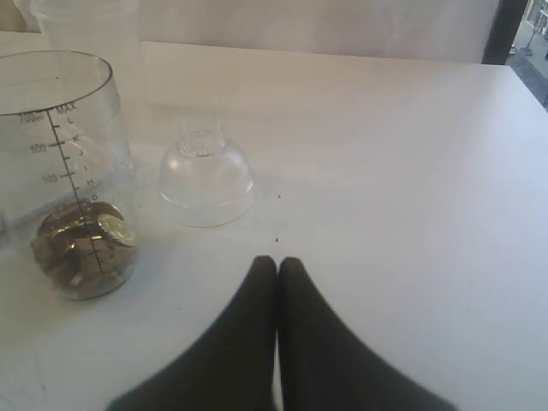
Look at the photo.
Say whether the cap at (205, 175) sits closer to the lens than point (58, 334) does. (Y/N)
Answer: N
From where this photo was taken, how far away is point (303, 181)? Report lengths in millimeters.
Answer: 422 millimeters
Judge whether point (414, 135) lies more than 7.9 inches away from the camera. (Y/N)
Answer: Y
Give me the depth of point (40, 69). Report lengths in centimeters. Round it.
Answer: 26 centimeters
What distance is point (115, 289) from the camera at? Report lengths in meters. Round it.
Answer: 0.31 meters
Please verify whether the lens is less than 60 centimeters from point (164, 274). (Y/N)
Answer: Y
